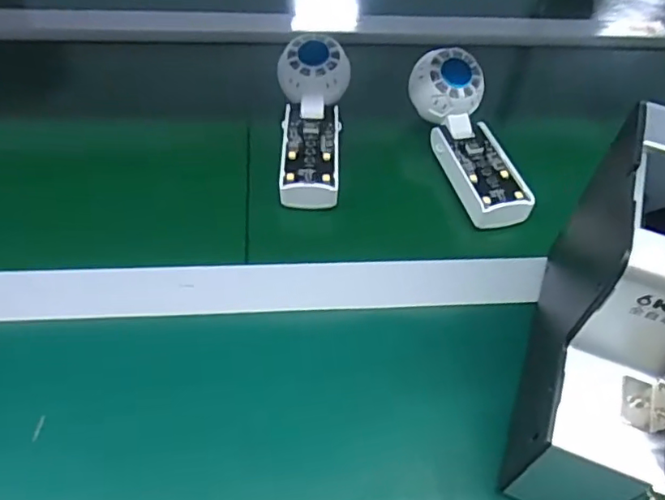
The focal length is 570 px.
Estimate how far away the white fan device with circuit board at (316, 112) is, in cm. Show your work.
Edge pixels: (313, 34), (313, 210)
Physical size ≈ 14.5 cm
Size in the image = 210 - 34 = 176 px
Distance from the camera = focal length × physical size / size in the image = 570 × 14.5 / 176 = 47.0 cm
